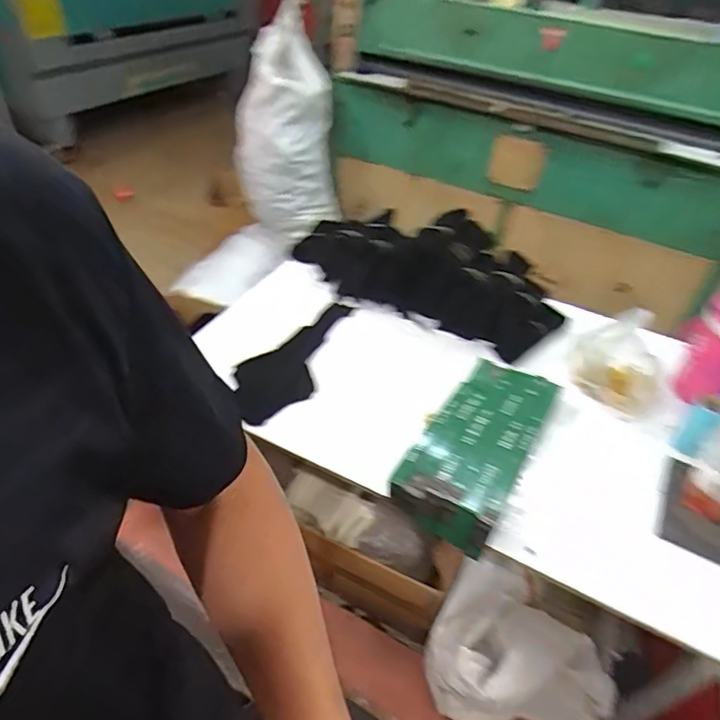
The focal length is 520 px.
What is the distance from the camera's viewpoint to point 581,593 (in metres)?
0.887

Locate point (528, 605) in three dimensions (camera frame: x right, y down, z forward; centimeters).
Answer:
(46.2, 67.1, 143.6)

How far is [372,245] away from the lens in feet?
4.856

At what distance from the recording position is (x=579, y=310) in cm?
143.8

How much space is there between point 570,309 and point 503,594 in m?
0.807

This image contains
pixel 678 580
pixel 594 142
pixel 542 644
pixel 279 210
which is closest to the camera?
pixel 678 580

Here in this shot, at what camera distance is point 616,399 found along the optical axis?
1.162m

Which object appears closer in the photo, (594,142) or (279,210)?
(594,142)

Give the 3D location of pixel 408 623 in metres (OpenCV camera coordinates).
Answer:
(0.135, 0.736, 1.465)

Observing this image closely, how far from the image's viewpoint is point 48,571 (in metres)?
0.195

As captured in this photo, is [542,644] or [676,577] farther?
[542,644]

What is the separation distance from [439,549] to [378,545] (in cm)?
24.8

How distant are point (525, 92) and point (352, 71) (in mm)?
655

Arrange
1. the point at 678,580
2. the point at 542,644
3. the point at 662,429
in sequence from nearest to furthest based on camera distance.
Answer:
the point at 678,580 < the point at 662,429 < the point at 542,644

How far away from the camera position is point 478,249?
4.487 ft

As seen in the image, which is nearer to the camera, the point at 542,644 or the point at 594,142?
the point at 542,644

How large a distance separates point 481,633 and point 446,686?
0.496 ft

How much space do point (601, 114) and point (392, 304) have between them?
108.3 centimetres

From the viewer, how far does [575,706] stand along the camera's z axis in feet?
4.051

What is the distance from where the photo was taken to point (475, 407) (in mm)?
1093

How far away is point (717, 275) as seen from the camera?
1796mm

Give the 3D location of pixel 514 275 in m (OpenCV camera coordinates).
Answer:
(0.395, -0.216, 1.342)

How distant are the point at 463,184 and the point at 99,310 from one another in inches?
92.73
